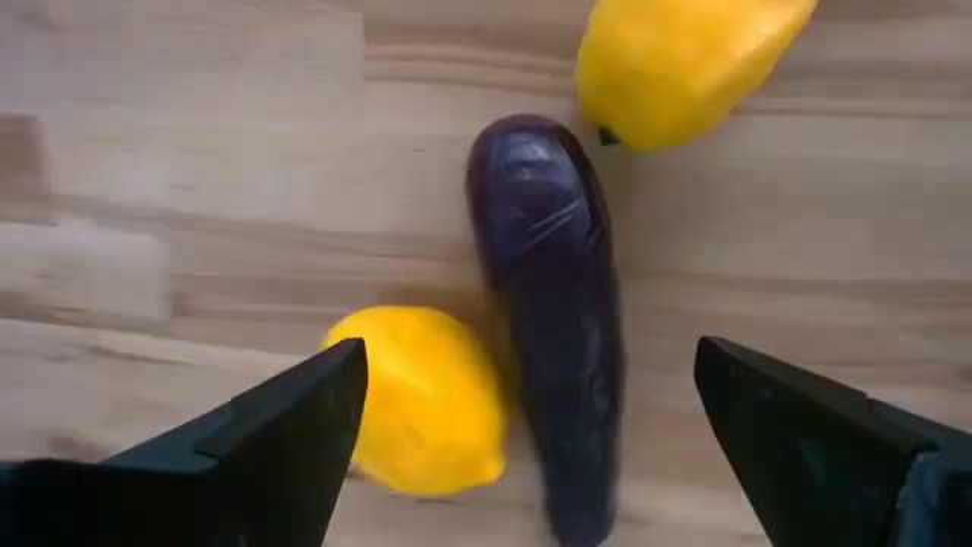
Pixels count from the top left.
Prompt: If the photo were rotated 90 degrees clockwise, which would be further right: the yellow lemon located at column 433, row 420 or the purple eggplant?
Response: the purple eggplant

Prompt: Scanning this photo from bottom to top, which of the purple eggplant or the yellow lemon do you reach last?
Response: the purple eggplant

